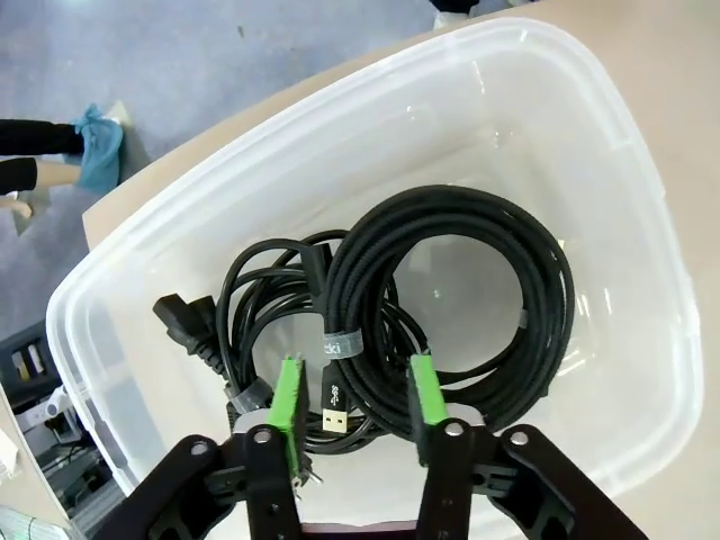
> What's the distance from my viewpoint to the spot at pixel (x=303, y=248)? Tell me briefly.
Estimated at 21.9 cm.
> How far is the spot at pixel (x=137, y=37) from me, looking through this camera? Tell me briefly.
126.0 cm or so.
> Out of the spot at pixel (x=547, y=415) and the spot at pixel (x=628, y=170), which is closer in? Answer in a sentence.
The spot at pixel (x=628, y=170) is the nearer one.
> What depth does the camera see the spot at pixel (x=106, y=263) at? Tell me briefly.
Close to 19.3 cm.
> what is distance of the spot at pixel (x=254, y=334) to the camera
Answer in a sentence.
Its depth is about 24.6 cm.
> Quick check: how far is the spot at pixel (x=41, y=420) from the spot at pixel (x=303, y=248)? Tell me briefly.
Looks like 115.6 cm.
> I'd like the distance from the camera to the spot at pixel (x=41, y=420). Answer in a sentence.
The spot at pixel (x=41, y=420) sits about 85.3 cm away.
